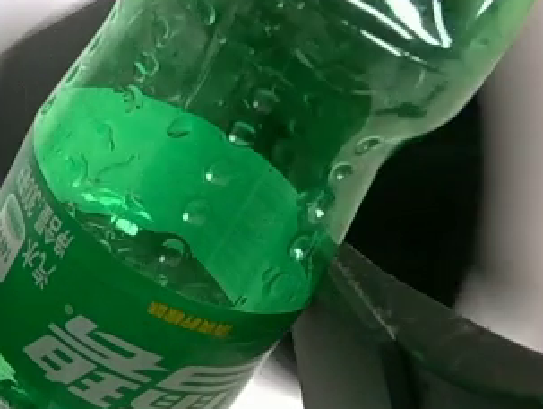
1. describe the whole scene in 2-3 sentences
A close-up of a tilted green plastic drink bottle with a green label carrying Chinese characters, with drops or bubbles visible on the clear part above the label. Dark, curved grey and black parts are beside and behind it. Pale, blurry areas show at the edges of the view.
2. Could you estimate how far the green bottle at (257, 74) is from the camera? Answer in centimetres.
10.6 centimetres
3. Roughly how far is the spot at pixel (310, 139) from the green bottle at (257, 74) in the actual scene? Answer in centimetres.
1.3 centimetres
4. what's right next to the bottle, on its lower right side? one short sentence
A dark grey or black curved part sits right next to the bottle, at its lower right.
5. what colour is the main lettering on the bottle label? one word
White
6. The spot at pixel (90, 187) or the spot at pixel (31, 67), farther from camera?
the spot at pixel (31, 67)
7. Looking at this photo, what's the depth of the spot at pixel (110, 200)? Answer in centimetres.
10.5 centimetres
